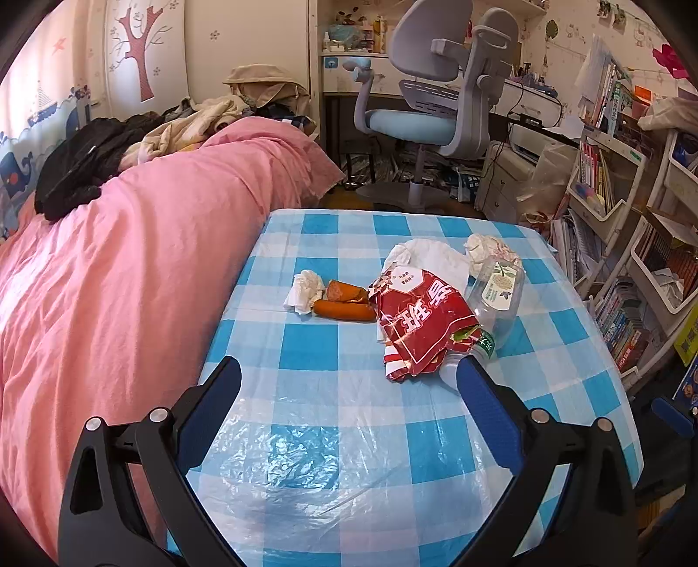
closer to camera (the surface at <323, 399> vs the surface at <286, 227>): the surface at <323, 399>
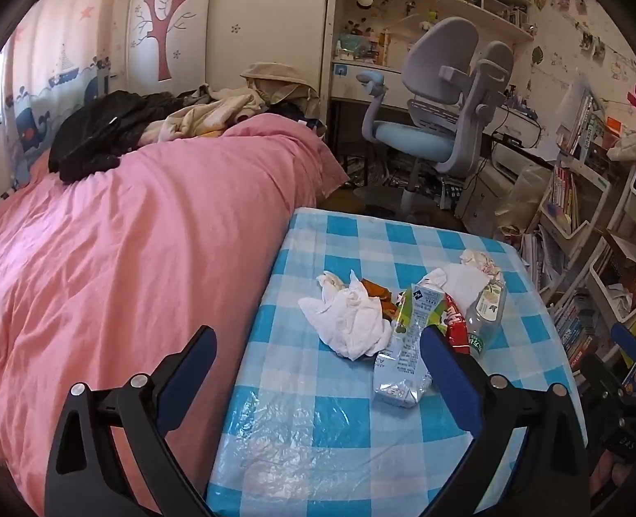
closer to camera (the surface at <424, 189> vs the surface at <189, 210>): the surface at <189, 210>
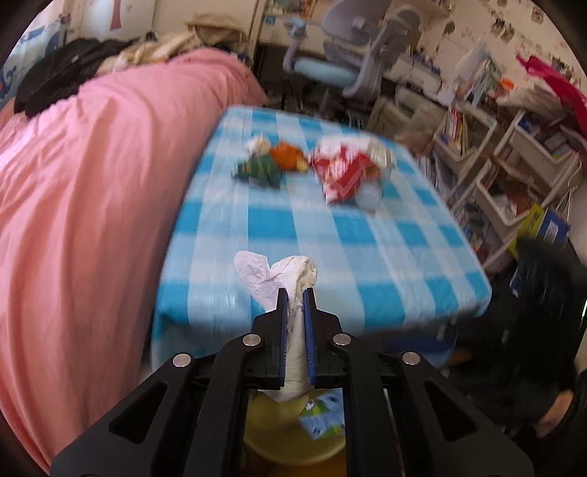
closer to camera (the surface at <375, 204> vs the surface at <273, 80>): the surface at <375, 204>
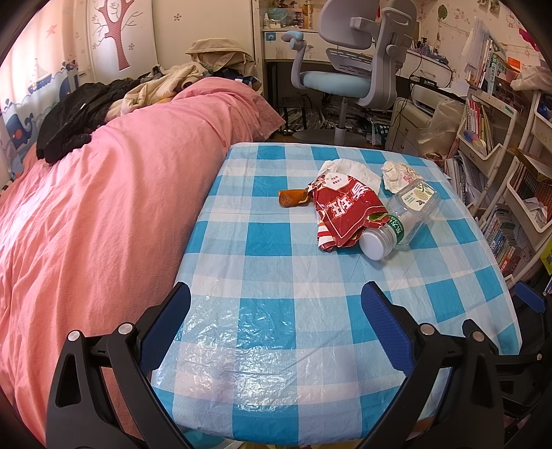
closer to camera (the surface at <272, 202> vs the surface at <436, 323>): the surface at <436, 323>
